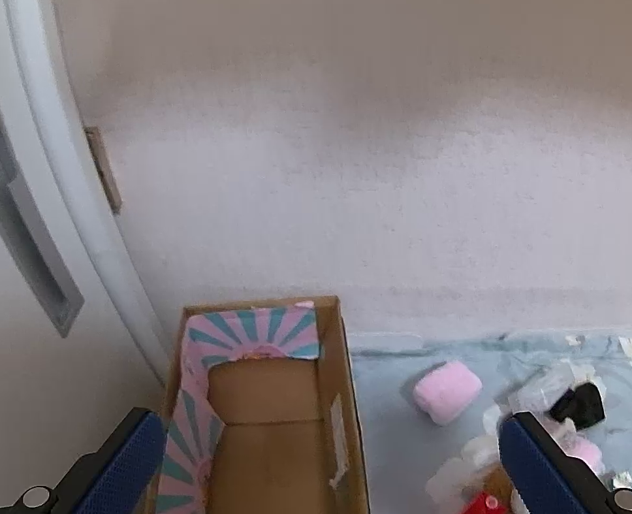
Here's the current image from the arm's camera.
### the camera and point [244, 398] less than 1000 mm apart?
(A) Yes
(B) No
A

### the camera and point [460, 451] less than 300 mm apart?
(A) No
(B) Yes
A

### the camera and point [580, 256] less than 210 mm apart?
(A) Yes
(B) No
B

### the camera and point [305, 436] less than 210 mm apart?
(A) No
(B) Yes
A

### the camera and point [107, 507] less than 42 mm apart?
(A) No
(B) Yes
A

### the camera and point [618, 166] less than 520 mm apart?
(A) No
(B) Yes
B

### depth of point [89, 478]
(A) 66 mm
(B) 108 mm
A

